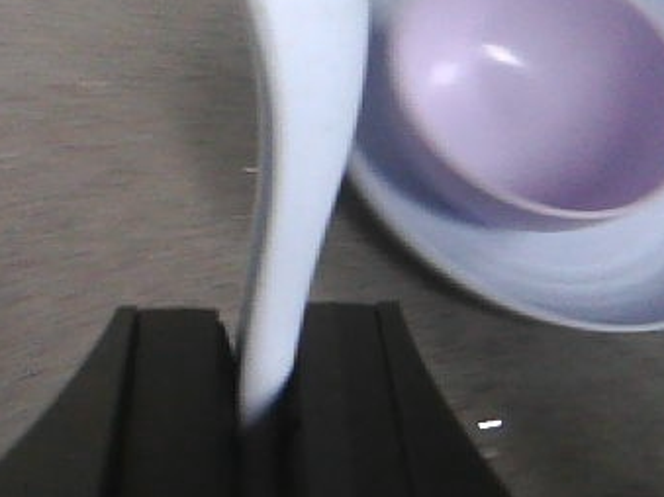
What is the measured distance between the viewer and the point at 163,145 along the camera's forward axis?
1.356ft

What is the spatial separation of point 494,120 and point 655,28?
0.078 meters

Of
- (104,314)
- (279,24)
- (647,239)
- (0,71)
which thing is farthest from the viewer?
(647,239)

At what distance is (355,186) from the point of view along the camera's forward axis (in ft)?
1.355

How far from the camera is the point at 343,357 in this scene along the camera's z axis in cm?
10.8

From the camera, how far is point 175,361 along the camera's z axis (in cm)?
10.6

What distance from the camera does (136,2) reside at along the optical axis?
0.444 m

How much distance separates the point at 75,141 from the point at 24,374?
0.103 meters

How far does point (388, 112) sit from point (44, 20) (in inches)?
6.46

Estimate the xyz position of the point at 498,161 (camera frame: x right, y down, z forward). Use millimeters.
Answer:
(74, -39, 438)

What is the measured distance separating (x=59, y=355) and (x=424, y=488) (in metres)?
0.298

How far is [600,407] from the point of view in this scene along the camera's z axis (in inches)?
16.27

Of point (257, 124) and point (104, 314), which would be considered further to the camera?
point (257, 124)

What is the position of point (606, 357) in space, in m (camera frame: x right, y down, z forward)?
(0.113, 0.044, 0.424)

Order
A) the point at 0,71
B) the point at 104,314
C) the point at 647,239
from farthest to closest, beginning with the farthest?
the point at 647,239, the point at 0,71, the point at 104,314

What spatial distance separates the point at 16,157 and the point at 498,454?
22.6 cm

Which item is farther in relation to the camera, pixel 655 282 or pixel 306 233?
pixel 655 282

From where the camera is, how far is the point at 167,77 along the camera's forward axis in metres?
0.430

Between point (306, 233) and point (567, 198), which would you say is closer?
point (306, 233)

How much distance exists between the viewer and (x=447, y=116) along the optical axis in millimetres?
437

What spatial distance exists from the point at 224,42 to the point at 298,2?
14.16 inches

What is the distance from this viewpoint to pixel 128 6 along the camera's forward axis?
443 millimetres

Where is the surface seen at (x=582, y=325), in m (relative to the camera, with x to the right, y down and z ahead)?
(0.095, 0.029, 0.387)
